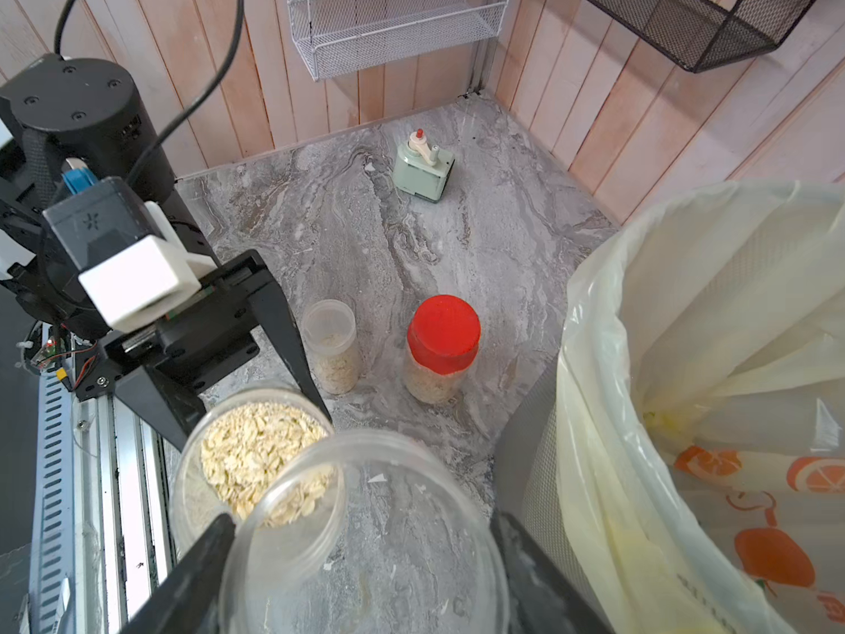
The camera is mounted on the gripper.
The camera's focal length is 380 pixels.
object width the red lid at pixel (443, 329) - 6.6 centimetres
the red lid at pixel (443, 329) depth from viewpoint - 36.2 centimetres
estimated depth of the jar at pixel (328, 324) - 38.3 centimetres
